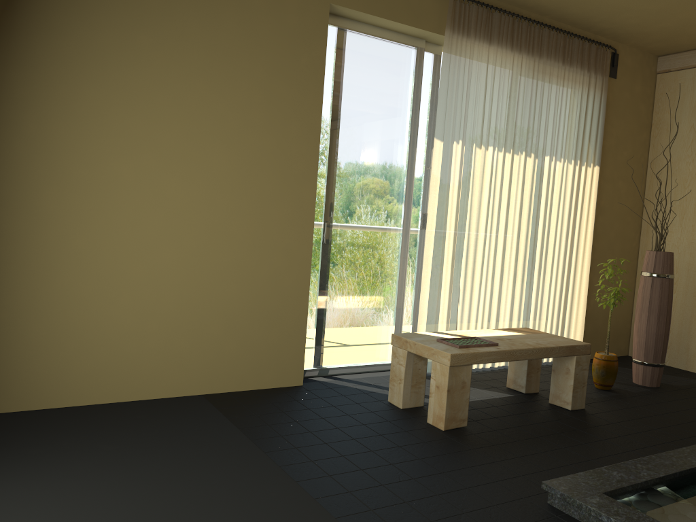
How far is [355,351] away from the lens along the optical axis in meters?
4.10

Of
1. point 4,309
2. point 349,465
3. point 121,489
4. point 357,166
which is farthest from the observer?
point 357,166

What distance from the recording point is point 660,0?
405cm

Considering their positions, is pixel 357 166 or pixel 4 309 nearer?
pixel 4 309

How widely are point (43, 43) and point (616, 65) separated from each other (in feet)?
14.0

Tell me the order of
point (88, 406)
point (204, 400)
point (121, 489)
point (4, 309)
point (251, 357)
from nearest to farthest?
point (121, 489) → point (4, 309) → point (88, 406) → point (204, 400) → point (251, 357)

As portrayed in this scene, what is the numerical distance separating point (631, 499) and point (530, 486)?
1.27 feet

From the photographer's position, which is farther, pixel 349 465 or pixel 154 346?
pixel 154 346

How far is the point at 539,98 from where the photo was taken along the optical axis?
4.52 meters

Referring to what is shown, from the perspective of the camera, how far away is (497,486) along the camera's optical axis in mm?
2460

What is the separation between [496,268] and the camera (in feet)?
14.5

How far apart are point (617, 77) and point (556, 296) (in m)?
1.91

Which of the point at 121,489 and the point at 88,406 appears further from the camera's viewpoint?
the point at 88,406

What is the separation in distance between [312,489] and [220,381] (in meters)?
1.27

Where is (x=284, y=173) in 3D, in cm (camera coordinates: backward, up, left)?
(-353, 46, 37)

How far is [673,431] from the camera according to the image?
3355 millimetres

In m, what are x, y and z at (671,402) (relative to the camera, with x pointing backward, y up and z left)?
(-3.95, -0.99, -2.12)

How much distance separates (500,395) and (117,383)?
229cm

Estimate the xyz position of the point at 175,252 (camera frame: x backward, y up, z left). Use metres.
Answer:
(-3.24, 0.00, 0.93)

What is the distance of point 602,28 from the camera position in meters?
4.69

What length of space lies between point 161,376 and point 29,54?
1.73 metres

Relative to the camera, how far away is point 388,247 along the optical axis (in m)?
4.17

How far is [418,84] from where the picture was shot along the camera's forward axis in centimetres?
417
